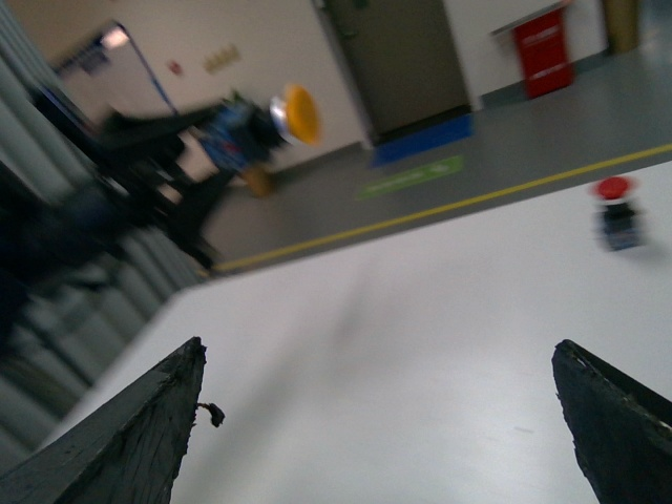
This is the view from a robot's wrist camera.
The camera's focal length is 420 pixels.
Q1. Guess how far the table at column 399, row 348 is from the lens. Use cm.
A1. About 47.7 cm.

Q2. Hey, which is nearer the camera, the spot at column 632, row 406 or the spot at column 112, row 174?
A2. That would be the spot at column 632, row 406.

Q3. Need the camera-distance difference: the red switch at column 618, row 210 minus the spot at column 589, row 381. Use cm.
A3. About 34.6 cm.

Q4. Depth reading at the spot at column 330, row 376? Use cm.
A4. Approximately 48.8 cm.

